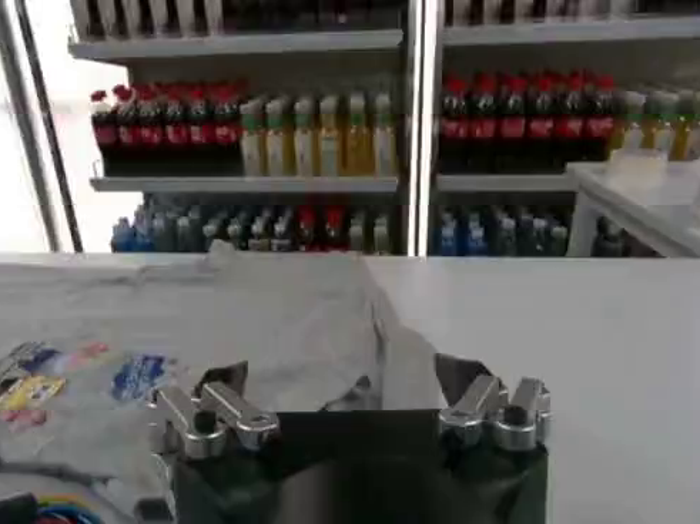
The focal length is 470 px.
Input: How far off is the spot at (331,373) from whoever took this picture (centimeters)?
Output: About 35.3 cm.
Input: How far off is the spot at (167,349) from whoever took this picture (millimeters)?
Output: About 383 mm.
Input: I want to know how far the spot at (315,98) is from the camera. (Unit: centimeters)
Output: About 132.7 cm.
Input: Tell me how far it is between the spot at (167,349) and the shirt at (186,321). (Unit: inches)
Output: About 1.9 in.
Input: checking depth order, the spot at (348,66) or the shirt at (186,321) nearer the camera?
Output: The shirt at (186,321).
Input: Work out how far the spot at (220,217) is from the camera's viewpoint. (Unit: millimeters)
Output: About 1455 mm.
